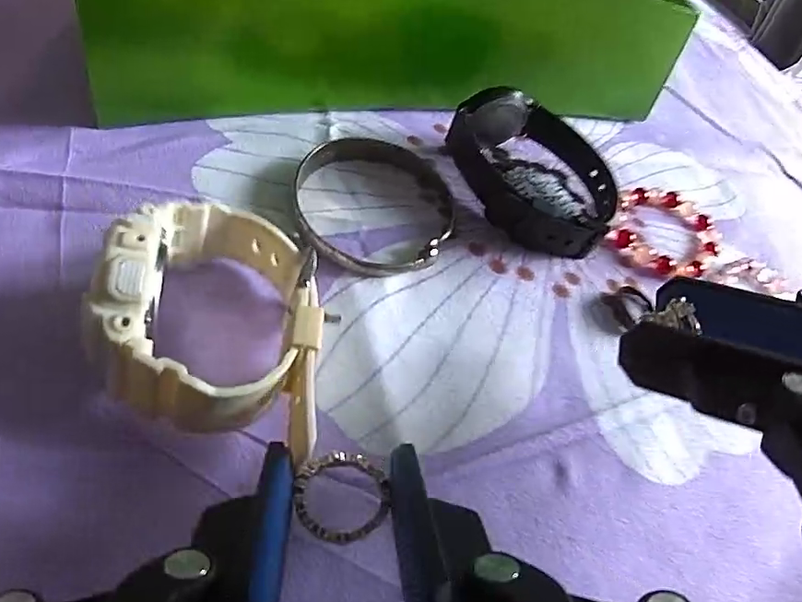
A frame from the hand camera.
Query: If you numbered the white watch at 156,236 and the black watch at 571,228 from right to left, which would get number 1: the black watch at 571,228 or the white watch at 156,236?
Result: the black watch
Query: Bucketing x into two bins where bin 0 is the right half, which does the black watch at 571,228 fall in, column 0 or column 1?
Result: column 0
